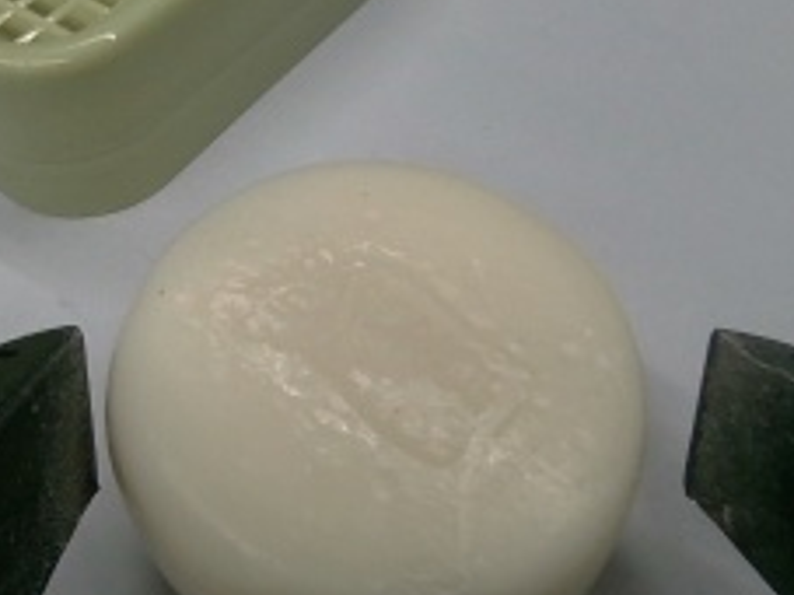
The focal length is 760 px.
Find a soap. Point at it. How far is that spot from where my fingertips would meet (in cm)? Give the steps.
Where the fingertips would meet: at (387, 387), depth ≈ 11.2 cm
Soap: at (379, 425), depth ≈ 8.3 cm
Forward = object depth - fingertip depth = 8.3 - 11.2 = -2.9 cm
Right of the fingertips ≈ -0.3 cm
Down from the fingertips ≈ 0.2 cm
Distance = sqrt(forward^2 + right^2 + down^2) = sqrt((-2.9)^2 + (-0.3)^2 + 0.2^2) = 2.9 cm
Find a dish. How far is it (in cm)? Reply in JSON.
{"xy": [96, 43], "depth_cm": 12.1}
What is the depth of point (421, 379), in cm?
8.6
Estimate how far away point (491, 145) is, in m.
0.154
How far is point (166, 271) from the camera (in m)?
0.094
